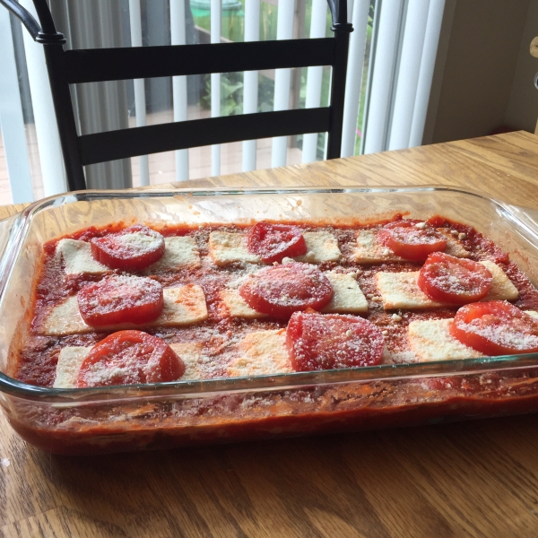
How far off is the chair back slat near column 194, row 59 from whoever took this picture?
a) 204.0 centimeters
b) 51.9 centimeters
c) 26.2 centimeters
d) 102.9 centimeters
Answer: d
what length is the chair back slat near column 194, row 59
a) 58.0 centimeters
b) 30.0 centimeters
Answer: b
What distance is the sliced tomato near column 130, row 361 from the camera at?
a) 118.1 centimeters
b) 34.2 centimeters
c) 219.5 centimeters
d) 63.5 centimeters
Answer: d
